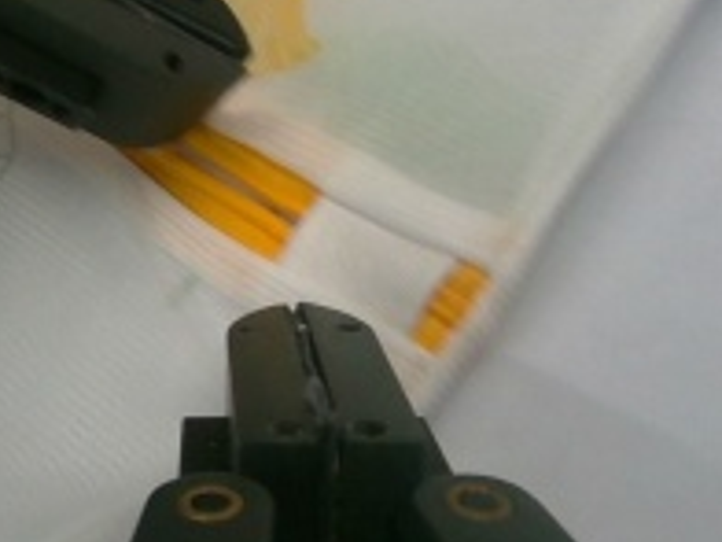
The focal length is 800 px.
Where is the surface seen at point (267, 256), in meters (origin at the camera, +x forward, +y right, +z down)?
(0.119, -0.014, -0.002)

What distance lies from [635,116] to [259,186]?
2.11 inches

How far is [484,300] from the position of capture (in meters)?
0.11

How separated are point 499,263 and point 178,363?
0.05 metres

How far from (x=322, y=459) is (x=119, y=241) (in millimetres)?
67

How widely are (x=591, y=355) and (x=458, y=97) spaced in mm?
43

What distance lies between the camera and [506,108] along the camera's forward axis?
0.403 feet

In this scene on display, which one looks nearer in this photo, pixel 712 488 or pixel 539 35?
pixel 712 488

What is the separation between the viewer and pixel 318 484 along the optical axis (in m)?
0.07

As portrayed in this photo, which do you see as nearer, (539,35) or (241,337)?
(241,337)

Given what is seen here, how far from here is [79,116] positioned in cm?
11.5

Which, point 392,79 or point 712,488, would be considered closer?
point 712,488

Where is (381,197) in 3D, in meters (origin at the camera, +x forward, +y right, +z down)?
(0.118, 0.002, -0.010)

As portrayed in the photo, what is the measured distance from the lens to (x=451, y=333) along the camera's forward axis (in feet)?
0.36

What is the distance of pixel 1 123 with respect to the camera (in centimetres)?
13.8

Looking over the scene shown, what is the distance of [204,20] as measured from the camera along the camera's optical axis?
0.12 metres

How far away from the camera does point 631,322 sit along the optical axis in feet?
0.35

